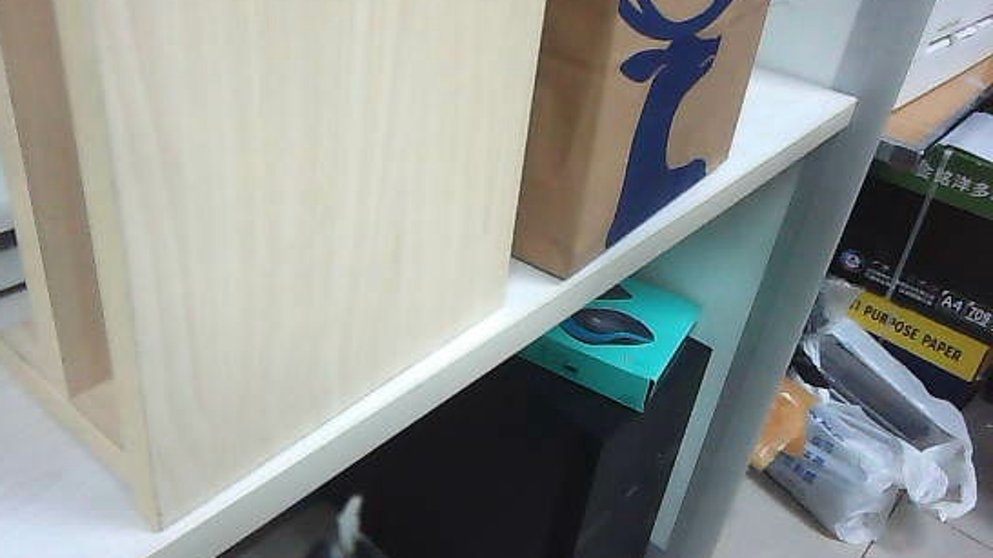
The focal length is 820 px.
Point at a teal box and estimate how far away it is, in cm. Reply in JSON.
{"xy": [621, 333], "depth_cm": 82.7}
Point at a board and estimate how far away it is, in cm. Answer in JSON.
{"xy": [284, 128], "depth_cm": 25.4}
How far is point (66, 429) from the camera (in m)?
0.315
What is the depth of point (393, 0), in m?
0.268
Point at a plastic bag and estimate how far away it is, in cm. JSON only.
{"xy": [875, 437], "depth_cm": 127.6}
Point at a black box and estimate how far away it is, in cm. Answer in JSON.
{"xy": [541, 508], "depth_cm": 87.6}
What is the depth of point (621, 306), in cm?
86.5
